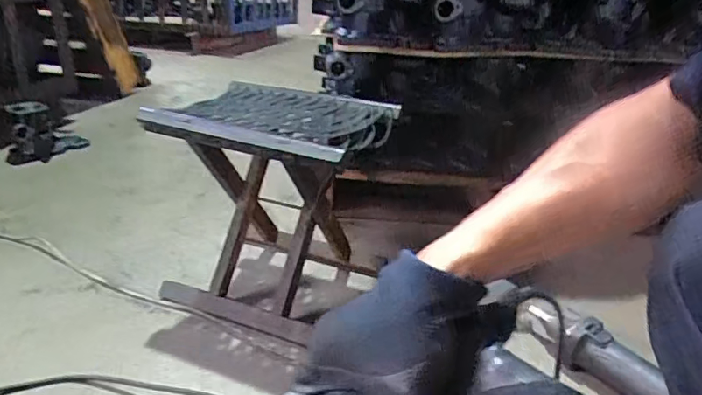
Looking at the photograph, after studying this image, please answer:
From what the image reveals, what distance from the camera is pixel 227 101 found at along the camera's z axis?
80.5cm

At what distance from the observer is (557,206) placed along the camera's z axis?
0.336 meters

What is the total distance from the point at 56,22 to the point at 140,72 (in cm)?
40.7

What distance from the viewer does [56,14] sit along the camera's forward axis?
1.695 meters

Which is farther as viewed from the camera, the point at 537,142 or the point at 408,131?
the point at 537,142

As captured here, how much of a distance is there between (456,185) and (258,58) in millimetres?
1952

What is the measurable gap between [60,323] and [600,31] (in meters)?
1.036

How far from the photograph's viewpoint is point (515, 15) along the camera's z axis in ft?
3.209

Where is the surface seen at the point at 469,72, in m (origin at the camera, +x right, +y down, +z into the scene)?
(0.227, -0.241, 0.977)

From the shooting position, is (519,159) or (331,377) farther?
(519,159)

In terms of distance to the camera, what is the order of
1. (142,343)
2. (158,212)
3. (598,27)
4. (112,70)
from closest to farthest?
(142,343) < (598,27) < (158,212) < (112,70)

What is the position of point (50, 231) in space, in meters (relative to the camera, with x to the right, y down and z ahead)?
(-0.585, 0.066, 0.992)

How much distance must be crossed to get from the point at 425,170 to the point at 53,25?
56.83 inches

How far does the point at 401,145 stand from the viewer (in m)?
1.013

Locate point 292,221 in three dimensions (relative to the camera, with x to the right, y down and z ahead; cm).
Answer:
(-11.2, 4.6, 97.9)

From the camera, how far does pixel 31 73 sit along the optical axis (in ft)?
6.074

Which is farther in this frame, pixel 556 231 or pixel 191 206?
pixel 191 206

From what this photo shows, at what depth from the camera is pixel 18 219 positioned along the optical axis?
3.379ft

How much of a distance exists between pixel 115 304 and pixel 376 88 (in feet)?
2.040

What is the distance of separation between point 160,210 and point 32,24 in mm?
1067

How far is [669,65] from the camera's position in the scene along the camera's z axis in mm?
1017

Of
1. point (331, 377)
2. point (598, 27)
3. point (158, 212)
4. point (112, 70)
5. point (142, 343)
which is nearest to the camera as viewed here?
point (331, 377)

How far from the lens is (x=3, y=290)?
84.1 cm
